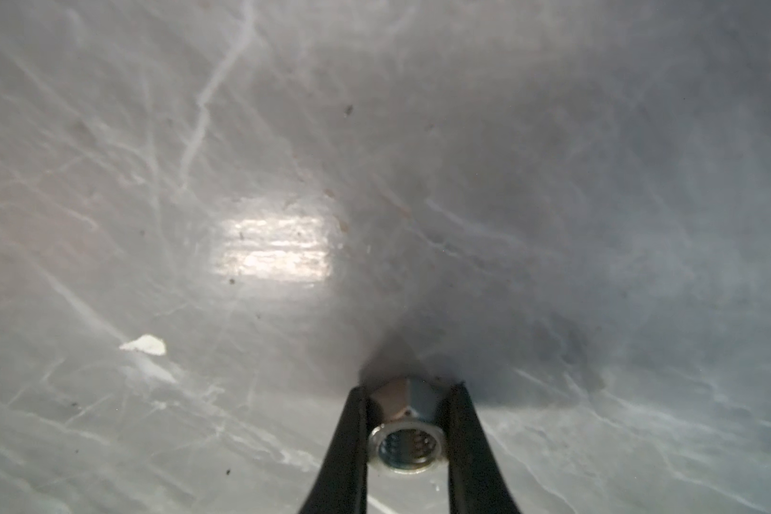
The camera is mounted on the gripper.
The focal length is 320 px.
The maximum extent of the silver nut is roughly 3 centimetres.
